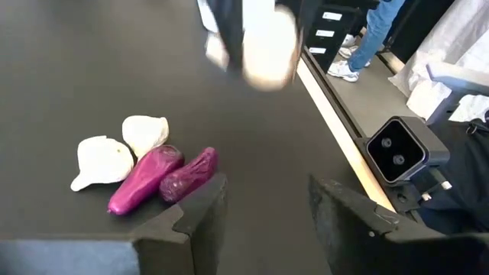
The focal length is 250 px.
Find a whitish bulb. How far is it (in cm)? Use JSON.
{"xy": [105, 163], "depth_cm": 15.7}
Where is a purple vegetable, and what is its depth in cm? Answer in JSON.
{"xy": [162, 160], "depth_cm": 16.6}
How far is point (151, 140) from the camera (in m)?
0.177
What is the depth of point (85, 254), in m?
0.035
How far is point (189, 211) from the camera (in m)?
0.070
